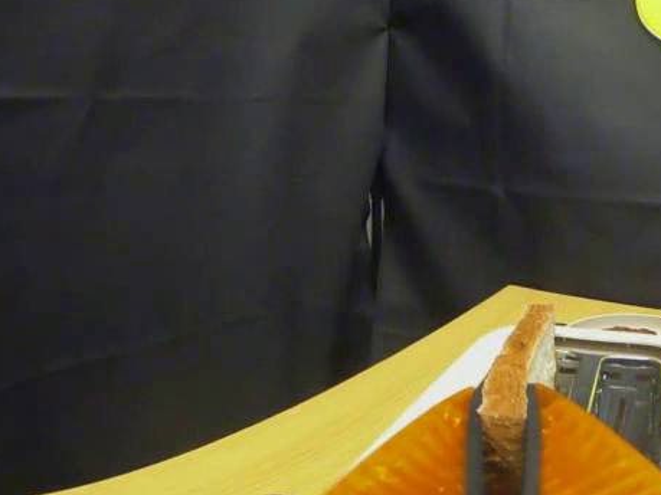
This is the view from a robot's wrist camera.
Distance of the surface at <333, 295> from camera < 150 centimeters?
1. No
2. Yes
2
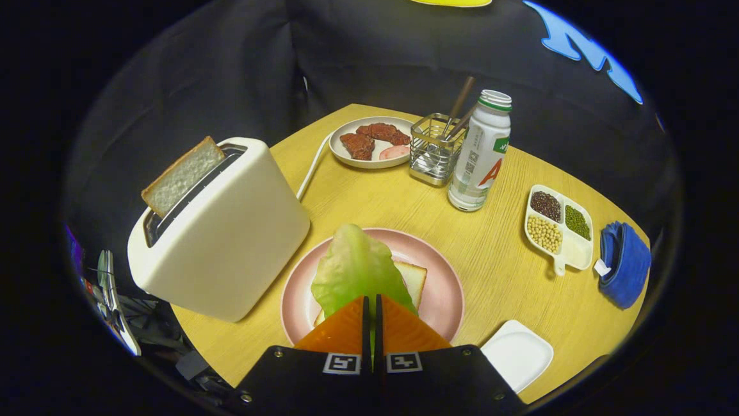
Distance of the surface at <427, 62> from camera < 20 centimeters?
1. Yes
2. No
2
